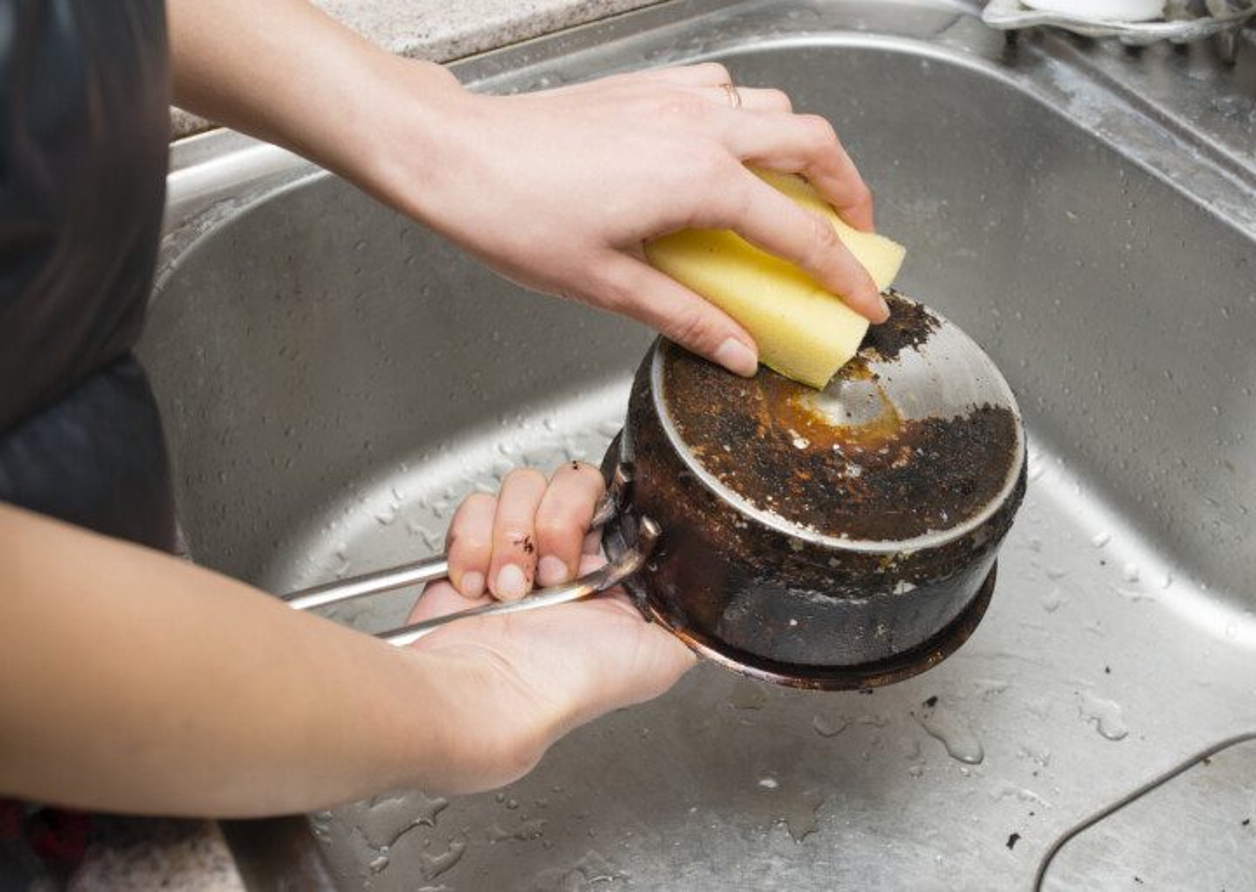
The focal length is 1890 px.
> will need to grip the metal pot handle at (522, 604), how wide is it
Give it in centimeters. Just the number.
2.7
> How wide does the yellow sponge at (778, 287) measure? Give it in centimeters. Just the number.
6.5
